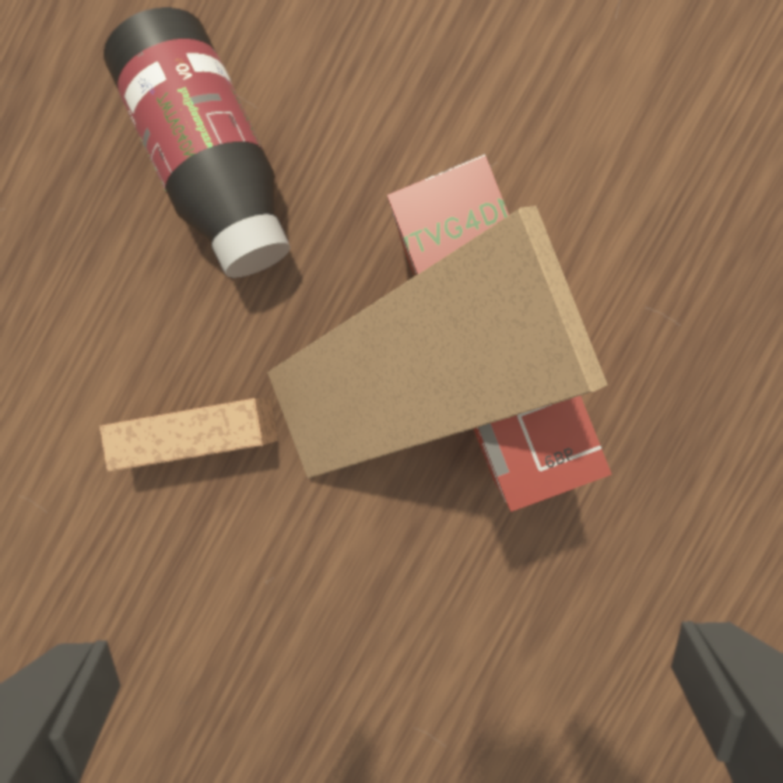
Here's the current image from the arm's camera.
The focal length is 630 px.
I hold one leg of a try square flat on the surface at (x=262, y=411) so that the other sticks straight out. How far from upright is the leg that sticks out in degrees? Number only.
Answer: 89
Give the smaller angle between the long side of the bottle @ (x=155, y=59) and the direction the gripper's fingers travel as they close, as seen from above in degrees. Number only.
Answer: 66
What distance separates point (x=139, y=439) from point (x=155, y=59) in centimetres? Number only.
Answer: 15.6
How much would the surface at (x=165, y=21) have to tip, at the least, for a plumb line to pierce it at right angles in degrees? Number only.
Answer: 31
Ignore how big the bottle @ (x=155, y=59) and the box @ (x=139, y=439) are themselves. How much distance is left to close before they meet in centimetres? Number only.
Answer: 5.4
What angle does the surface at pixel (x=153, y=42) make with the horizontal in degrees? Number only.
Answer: 10
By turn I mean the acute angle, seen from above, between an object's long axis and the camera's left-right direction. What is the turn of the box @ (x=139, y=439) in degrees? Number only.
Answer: 10
